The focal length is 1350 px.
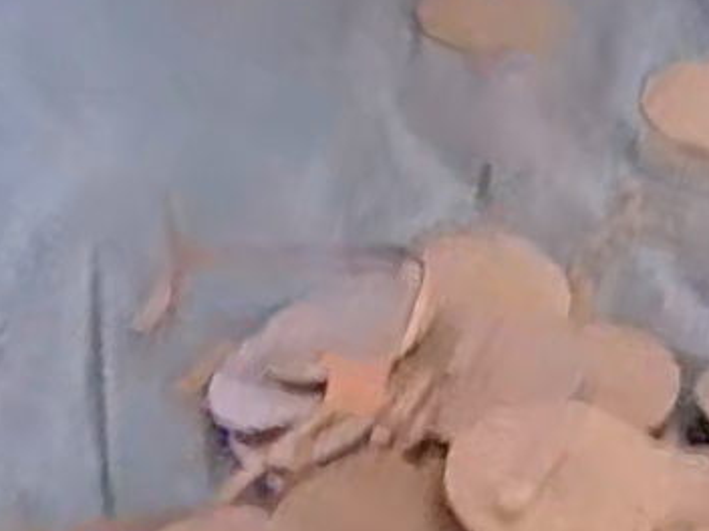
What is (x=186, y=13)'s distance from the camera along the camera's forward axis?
5.571ft

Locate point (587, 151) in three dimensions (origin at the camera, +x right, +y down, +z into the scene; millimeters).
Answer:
(248, -121, 1435)

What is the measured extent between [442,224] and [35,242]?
0.41 metres

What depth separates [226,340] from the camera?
1251 millimetres

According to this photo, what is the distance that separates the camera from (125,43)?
1641mm

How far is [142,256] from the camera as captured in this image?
134.8 centimetres

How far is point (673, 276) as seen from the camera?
1.28 metres

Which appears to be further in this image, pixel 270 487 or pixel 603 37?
pixel 603 37

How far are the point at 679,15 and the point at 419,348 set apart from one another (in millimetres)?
694

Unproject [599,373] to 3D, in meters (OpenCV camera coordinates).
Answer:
(0.203, 0.089, 1.111)

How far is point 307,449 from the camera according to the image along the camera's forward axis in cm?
108.9

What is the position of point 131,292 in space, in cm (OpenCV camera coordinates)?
(-21.4, 2.6, 131.5)

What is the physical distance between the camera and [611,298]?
126.5 centimetres

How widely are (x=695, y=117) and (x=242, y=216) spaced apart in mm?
506

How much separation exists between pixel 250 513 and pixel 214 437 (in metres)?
0.12

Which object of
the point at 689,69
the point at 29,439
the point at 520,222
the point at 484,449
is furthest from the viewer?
the point at 689,69

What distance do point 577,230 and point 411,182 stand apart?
0.630ft

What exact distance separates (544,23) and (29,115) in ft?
1.99

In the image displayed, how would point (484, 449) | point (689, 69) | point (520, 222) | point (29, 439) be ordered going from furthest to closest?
1. point (689, 69)
2. point (520, 222)
3. point (29, 439)
4. point (484, 449)

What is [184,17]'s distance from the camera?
1.69m

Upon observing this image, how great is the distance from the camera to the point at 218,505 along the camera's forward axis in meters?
1.09

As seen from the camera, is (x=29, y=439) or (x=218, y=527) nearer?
(x=218, y=527)

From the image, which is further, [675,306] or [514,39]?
[514,39]
